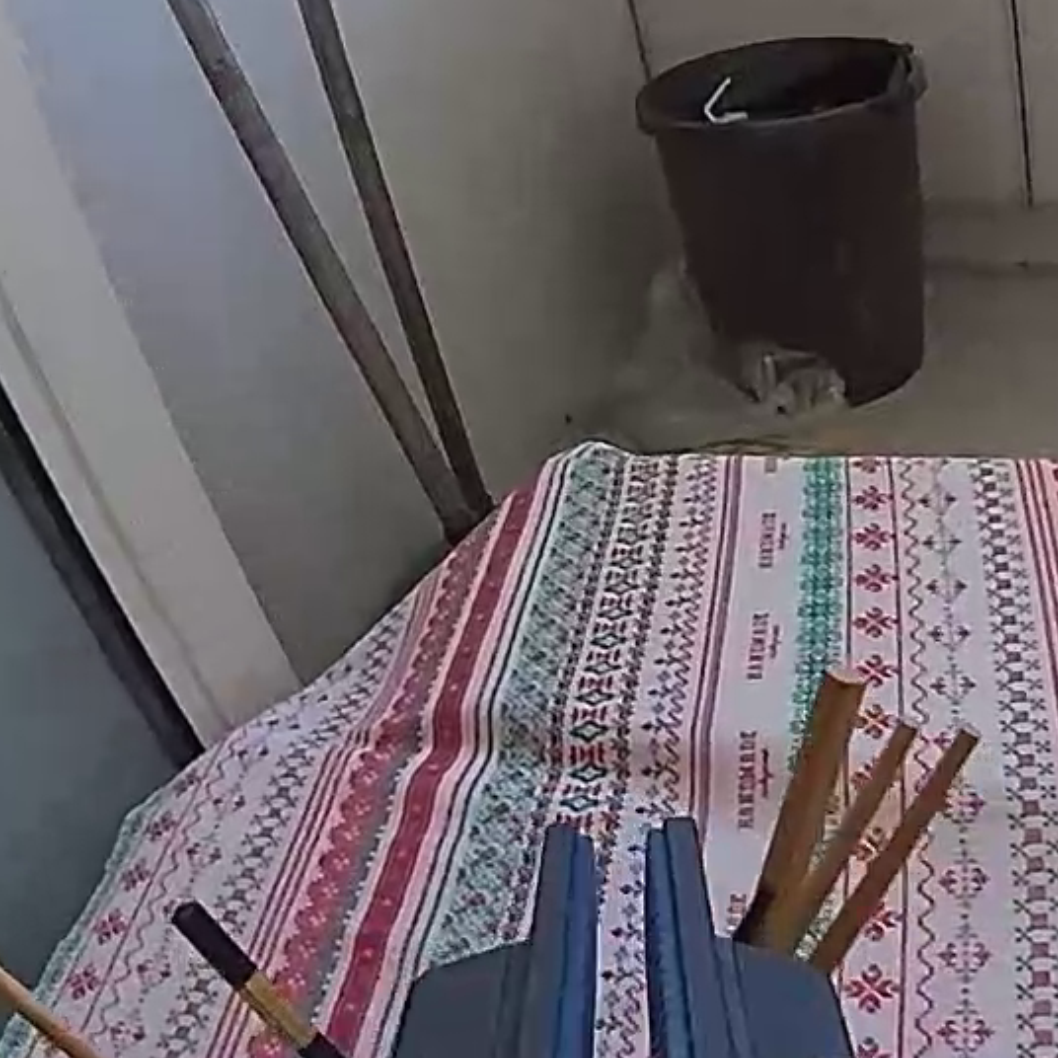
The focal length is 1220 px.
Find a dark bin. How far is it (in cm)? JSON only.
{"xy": [784, 141], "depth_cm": 92.9}
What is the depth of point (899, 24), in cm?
109.0
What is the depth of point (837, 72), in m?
1.092
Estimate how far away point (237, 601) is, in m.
0.601
